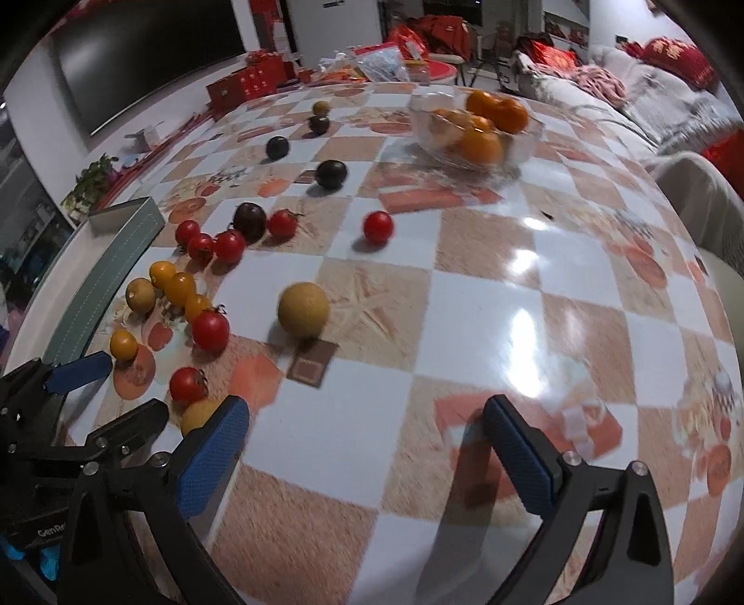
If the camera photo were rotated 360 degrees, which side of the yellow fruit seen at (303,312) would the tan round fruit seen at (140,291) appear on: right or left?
left
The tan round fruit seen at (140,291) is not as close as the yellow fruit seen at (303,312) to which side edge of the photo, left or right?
right
